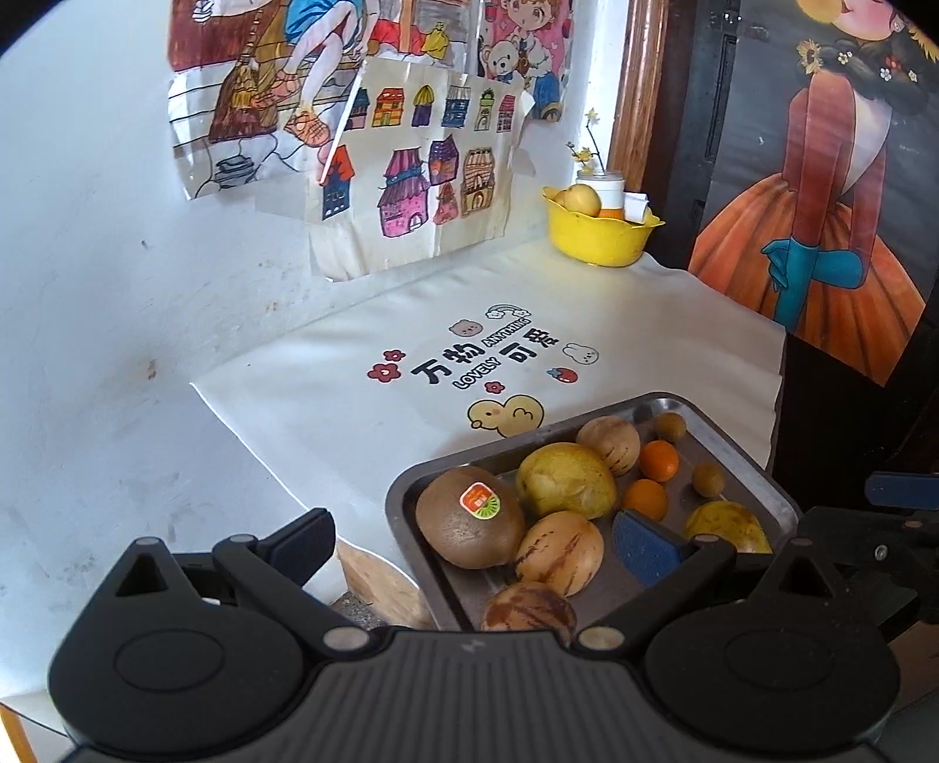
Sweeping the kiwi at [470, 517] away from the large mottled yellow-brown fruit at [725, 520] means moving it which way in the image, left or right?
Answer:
left
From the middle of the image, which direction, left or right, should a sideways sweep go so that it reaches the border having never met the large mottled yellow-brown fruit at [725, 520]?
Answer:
left
